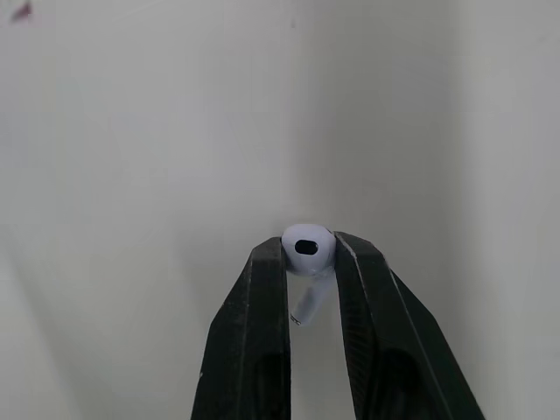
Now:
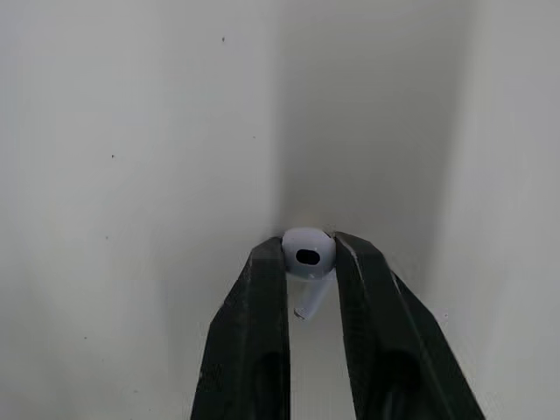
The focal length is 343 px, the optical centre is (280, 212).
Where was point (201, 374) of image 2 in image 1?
on the gripper
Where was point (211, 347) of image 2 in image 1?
on the gripper
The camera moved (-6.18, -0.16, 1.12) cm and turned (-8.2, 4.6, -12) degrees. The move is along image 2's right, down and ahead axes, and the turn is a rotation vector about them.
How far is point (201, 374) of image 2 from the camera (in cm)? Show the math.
Match in image 1: it moves with the camera, so can't triangulate
Depth ~ 6.1 cm
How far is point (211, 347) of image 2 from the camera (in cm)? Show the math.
Match in image 1: it moves with the camera, so can't triangulate
Depth ~ 6.5 cm
